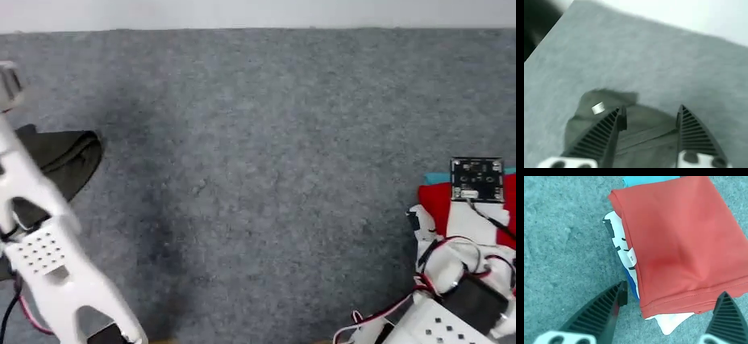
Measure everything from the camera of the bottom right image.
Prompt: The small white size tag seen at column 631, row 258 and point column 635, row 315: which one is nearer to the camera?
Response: The small white size tag seen at column 631, row 258 sits closer.

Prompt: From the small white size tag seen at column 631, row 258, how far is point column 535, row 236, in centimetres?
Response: Close to 14.3 cm.

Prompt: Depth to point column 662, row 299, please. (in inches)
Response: 7.1 in from the camera.

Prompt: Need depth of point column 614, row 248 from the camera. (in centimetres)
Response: Looks like 24.3 cm.

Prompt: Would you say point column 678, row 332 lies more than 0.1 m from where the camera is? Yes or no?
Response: yes

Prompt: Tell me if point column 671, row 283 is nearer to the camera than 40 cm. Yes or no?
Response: yes

